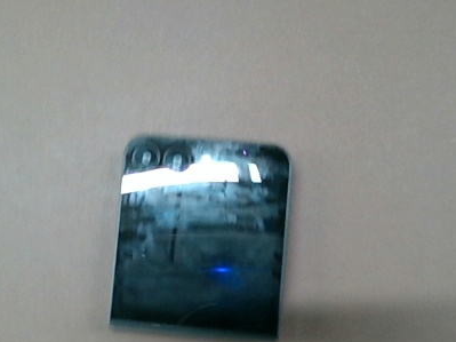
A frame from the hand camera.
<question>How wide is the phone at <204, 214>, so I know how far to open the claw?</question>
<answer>73 millimeters</answer>
